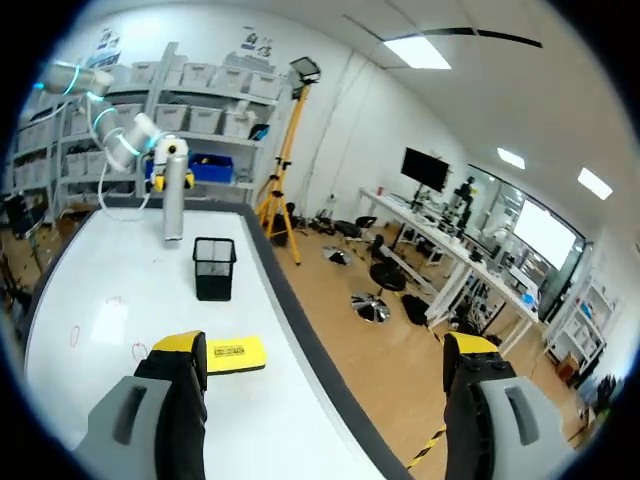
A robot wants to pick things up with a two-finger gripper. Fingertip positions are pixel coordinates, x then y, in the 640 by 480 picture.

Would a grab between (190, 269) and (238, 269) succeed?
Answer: Yes

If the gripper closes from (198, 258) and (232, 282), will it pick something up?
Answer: No

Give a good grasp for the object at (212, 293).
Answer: [[191, 259], [237, 262]]

